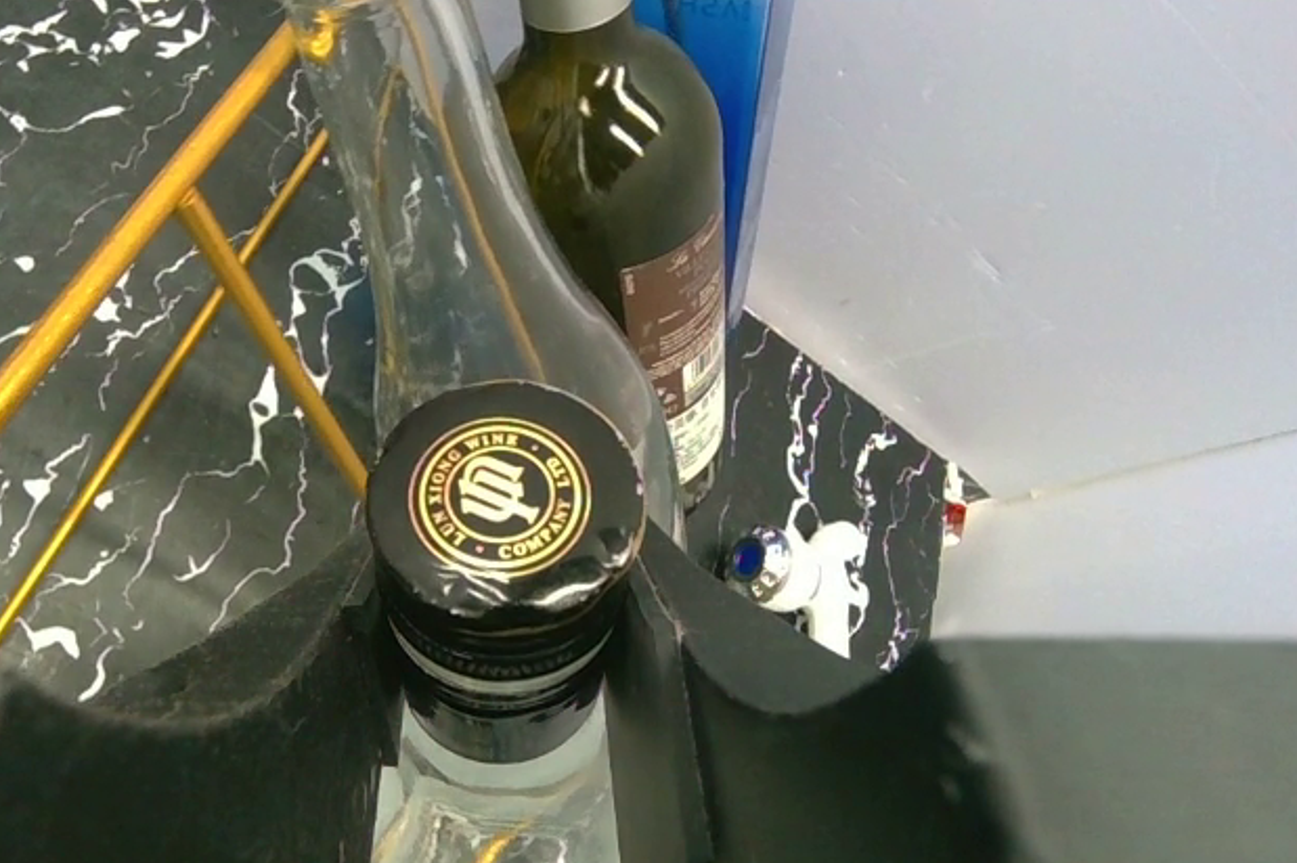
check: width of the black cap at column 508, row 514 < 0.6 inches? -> Nope.
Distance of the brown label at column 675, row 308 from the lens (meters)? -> Roughly 0.280 meters.
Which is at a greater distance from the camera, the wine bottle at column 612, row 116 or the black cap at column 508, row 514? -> The wine bottle.
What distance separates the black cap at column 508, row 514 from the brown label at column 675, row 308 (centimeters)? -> Roughly 18.8 centimeters.
